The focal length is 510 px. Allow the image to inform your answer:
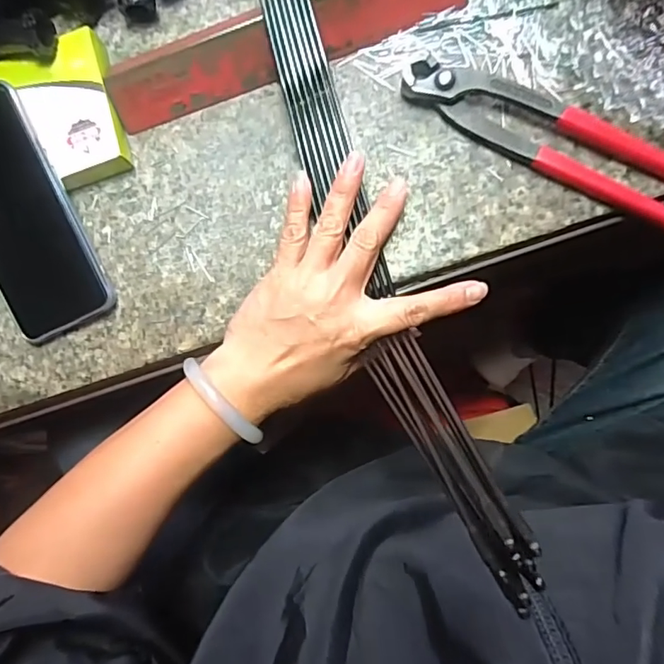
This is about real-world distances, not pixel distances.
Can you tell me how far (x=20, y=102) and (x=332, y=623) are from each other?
36.4 cm

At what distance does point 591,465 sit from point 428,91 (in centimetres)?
31.2

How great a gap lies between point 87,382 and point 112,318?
0.049 meters

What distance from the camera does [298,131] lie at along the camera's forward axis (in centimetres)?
33.6

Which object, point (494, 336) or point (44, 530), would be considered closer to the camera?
point (44, 530)

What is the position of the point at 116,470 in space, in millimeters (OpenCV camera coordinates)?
(-125, 80, 274)

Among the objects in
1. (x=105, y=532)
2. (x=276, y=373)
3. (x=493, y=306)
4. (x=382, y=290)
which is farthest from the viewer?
(x=493, y=306)

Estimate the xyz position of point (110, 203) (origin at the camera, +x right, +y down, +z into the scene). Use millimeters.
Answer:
(-157, -89, 355)

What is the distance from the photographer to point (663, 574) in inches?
8.67

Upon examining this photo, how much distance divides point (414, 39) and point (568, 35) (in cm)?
8.9

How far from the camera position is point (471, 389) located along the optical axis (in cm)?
79.7

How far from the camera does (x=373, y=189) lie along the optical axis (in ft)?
1.138

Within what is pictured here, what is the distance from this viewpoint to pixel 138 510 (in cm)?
27.1

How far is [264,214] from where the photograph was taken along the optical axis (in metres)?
0.350

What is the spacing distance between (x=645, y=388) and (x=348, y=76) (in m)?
0.332

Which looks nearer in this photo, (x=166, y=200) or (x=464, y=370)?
(x=166, y=200)

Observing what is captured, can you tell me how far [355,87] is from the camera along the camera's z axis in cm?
35.4

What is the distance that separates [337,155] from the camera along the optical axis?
337 millimetres

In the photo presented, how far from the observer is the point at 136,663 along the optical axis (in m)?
0.255

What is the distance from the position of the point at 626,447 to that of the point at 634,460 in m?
0.012

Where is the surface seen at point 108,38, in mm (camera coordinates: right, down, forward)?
(-160, -205, 367)

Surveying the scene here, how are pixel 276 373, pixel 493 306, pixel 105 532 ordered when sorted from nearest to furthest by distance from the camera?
1. pixel 105 532
2. pixel 276 373
3. pixel 493 306

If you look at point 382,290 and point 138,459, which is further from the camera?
point 382,290
